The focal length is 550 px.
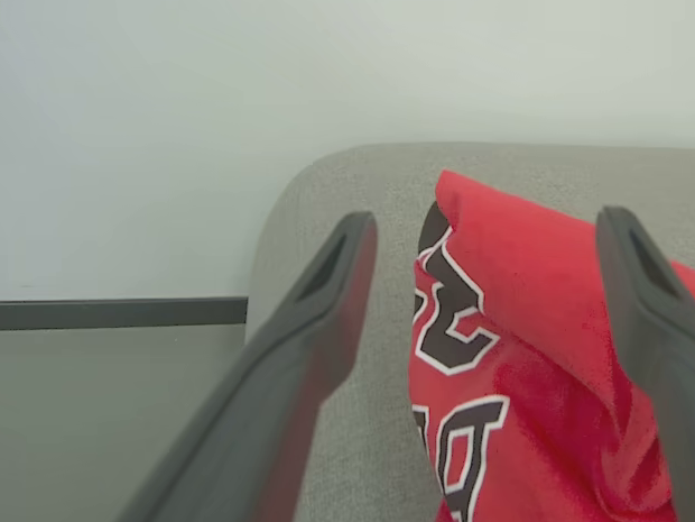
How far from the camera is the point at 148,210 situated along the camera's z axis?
0.65 m

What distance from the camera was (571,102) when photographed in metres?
0.54

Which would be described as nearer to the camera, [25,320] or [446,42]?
[446,42]

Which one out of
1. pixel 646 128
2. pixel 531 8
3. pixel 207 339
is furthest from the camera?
pixel 207 339

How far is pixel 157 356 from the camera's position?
68.0 centimetres

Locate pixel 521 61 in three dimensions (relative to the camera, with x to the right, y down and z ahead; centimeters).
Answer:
(17.0, -19.5, 50.8)

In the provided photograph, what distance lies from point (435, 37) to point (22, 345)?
1.810 feet

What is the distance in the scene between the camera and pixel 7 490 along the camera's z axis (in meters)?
0.57

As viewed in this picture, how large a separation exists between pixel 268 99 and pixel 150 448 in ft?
1.19

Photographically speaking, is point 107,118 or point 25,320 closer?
point 107,118

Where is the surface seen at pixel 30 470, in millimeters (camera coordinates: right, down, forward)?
(-287, 192, 587)

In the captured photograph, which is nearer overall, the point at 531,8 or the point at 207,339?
the point at 531,8

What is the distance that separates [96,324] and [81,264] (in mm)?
72

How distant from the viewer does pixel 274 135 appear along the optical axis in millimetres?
576

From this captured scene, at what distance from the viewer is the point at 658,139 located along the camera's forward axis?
57.2 centimetres

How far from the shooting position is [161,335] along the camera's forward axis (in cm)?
70.1

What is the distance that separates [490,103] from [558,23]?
10.4 cm

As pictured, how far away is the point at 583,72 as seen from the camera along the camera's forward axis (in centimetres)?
51.5

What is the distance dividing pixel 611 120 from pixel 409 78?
23.0 cm

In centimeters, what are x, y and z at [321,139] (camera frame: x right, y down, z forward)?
(-2.5, -12.5, 58.0)

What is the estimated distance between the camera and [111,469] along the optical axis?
590mm

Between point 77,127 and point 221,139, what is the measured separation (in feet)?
0.43

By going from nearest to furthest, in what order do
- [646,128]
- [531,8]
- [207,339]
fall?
[531,8]
[646,128]
[207,339]
